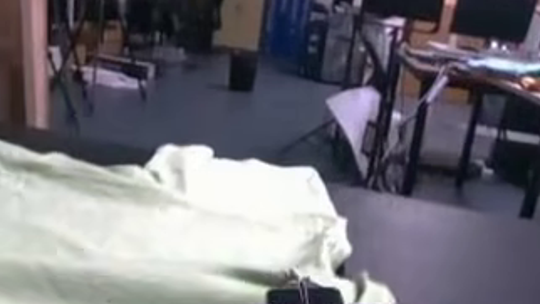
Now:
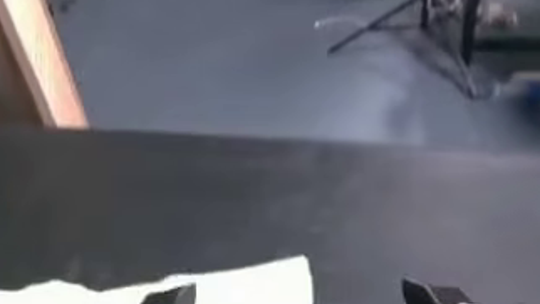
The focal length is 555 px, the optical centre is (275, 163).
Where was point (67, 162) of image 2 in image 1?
[110, 154]
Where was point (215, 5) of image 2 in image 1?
hidden
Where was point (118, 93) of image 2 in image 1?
hidden
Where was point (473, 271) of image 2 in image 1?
[364, 230]
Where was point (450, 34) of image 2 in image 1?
hidden
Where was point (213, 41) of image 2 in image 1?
hidden
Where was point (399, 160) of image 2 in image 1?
[329, 187]
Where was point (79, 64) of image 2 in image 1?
hidden
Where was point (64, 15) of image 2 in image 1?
hidden
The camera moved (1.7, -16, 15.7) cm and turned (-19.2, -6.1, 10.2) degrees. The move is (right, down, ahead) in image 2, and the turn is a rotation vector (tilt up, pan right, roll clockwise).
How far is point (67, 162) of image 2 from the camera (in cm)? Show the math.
In image 1: (110, 154)
Lens distortion: small
Corrected for the turn = (110, 154) rotated by (19.2, 6.1, -10.2) degrees = (150, -11)
Parallax in y = -11 - 162 = -173 px
Pixels from centre = -11 - 163 = -174 px
Depth = (focal length * move down - pixels from centre * move ahead) / parallax = (555 * (-16) - (-174) * 15.7) / (-173) = (-8880 - (-2731.8)) / (-173) = -6148.2 / (-173) = 35.5 cm
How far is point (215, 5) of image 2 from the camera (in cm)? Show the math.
In image 1: hidden, so can't triangulate
Depth by eye ~ 273.4 cm
